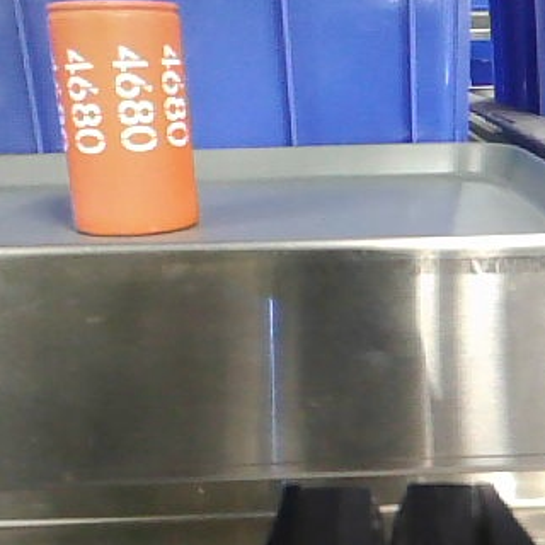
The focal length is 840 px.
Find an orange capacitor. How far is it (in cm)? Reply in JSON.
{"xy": [120, 72], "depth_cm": 29.3}
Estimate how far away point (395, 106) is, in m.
0.471
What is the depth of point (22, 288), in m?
0.209
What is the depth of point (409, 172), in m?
0.458
